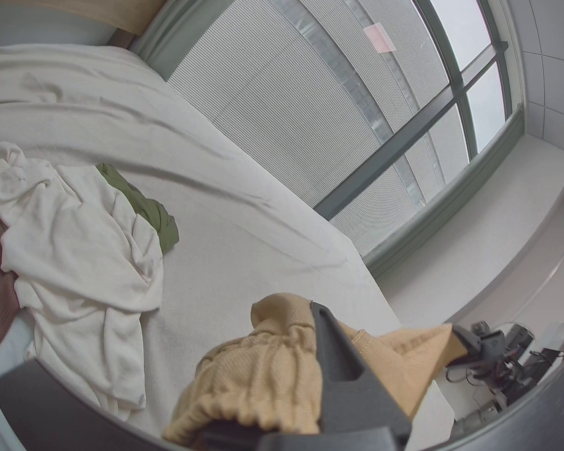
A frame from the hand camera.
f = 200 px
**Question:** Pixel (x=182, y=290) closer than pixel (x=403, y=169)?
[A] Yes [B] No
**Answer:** [A]

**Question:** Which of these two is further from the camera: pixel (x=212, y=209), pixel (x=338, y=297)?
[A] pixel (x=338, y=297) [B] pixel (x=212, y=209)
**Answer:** [A]

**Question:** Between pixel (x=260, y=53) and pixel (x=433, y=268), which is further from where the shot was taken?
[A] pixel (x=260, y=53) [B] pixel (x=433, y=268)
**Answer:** [B]

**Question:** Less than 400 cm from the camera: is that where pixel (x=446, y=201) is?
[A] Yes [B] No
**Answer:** [A]

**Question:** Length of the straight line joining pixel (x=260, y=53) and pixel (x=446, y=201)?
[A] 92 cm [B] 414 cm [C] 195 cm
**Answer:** [C]

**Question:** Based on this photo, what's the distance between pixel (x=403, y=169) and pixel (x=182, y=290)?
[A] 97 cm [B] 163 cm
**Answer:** [B]

